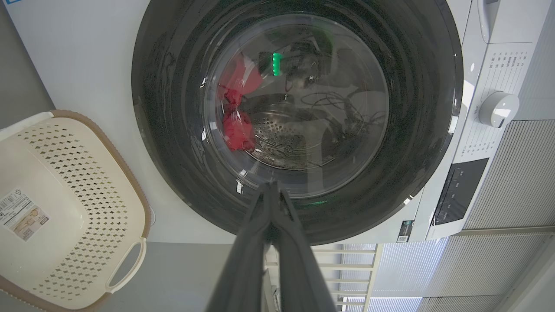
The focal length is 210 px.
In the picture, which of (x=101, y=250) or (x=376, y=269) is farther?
(x=376, y=269)

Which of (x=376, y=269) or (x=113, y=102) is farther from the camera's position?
(x=376, y=269)

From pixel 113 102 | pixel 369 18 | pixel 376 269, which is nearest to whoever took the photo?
pixel 369 18

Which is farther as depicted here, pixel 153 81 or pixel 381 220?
pixel 381 220

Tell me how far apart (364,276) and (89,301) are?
167.3 centimetres

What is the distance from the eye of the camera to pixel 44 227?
338mm

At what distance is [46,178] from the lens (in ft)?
1.128

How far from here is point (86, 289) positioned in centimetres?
32.0

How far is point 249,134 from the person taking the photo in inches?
15.99

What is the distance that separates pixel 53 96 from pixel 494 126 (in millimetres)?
702

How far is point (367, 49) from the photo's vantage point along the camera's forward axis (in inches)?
10.91

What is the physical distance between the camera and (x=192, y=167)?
332mm

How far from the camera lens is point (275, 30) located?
284 millimetres

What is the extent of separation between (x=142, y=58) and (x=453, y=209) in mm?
555

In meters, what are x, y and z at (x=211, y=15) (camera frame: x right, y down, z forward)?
(-0.073, -0.153, 0.234)

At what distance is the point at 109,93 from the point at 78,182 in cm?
19.0

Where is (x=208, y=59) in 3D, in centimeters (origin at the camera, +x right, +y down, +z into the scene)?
(-9.0, -12.3, 28.0)

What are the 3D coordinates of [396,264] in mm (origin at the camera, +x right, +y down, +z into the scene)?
(914, 857, 1600)

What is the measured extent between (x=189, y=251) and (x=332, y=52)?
81.7cm

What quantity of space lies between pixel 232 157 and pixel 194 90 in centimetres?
13.4

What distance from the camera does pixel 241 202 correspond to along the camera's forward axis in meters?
0.371

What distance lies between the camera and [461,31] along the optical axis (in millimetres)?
255

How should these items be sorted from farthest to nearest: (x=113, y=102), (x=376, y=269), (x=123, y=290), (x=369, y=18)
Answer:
1. (x=376, y=269)
2. (x=123, y=290)
3. (x=113, y=102)
4. (x=369, y=18)
